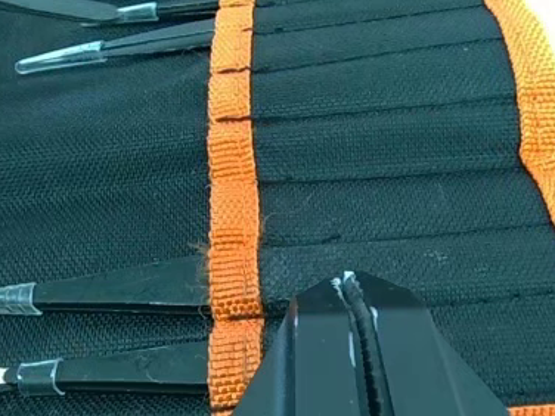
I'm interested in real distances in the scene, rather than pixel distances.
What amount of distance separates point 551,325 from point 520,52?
7.0 cm

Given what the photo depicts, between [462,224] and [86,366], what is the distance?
0.08 meters

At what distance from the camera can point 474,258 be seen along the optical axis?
11.0 cm

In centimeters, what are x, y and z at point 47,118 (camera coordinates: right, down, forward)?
(-5.8, -2.2, 15.0)

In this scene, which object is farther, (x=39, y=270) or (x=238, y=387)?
(x=39, y=270)

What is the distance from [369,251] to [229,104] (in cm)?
5.1

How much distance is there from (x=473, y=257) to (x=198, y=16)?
0.360 feet

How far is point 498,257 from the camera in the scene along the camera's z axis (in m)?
0.11

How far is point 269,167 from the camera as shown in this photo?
0.13m

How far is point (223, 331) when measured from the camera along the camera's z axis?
0.348 feet

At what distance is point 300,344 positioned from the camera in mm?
70

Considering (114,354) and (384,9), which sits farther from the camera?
(384,9)

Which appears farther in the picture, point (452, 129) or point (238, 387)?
point (452, 129)

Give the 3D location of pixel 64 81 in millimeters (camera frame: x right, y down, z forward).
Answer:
(-59, -35, 165)

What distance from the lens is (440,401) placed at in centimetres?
6.3

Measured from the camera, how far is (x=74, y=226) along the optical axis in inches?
5.10

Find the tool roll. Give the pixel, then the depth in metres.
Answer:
(378, 183), 0.126 metres

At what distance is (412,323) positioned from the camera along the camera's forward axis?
0.07 metres
